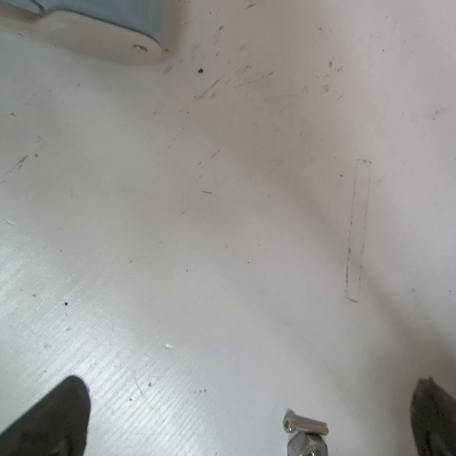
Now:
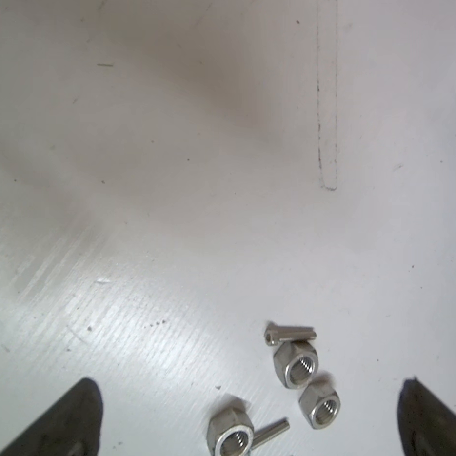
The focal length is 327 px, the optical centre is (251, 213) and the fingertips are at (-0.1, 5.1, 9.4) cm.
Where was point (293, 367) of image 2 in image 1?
out of view
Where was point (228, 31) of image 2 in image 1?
[291, 178]
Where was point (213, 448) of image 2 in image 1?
out of view
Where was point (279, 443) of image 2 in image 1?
out of view
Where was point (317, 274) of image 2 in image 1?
[334, 373]
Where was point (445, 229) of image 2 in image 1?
[453, 352]
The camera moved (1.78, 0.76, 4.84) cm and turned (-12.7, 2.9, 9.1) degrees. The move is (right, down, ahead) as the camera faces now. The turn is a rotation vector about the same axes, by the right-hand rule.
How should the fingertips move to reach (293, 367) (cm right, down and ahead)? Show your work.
Same point in image 1: out of view, so can't triangulate
Depth by eye: about 19.1 cm
Right of the camera: about 2.5 cm
Down from the camera: about 8.5 cm
From the fingertips = (right, down, depth) - fingertips = (2.5, 8.5, 19.1) - (-0.1, 5.1, 9.4) = (2.6, 3.4, 9.7) cm
Between the fingers? no
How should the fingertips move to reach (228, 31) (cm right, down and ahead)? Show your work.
Same point in image 1: (291, 178)
Lens distortion: small, but non-square pixels can throw off triangulation
Depth by eye: about 14.0 cm
Right of the camera: about -1.0 cm
Down from the camera: about -7.3 cm
From the fingertips = (right, down, depth) - fingertips = (-1.0, -7.3, 14.0) - (-0.1, 5.1, 9.4) = (-0.9, -12.4, 4.6) cm
Between the fingers? no
